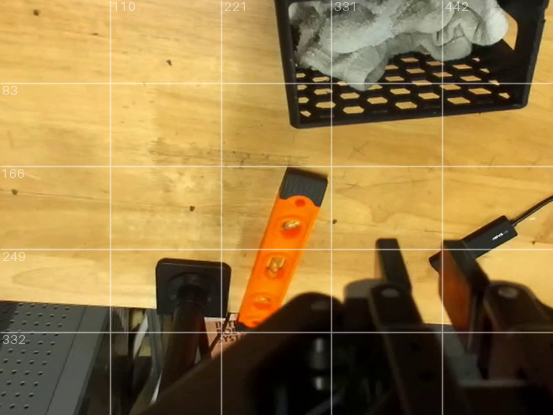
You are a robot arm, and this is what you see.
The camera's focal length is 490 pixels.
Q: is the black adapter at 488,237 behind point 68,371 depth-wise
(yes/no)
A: No.
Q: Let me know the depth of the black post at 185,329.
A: Around 49.7 cm.
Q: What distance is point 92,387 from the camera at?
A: 119.7 cm, roughly.
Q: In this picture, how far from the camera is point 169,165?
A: 45.2 cm, roughly.
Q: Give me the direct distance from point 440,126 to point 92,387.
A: About 108.2 cm, straight-line.
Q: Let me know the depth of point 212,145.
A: It's roughly 43.8 cm from the lens.
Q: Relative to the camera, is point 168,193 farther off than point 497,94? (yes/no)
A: Yes.
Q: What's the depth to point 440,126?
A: It's about 42.0 cm away.
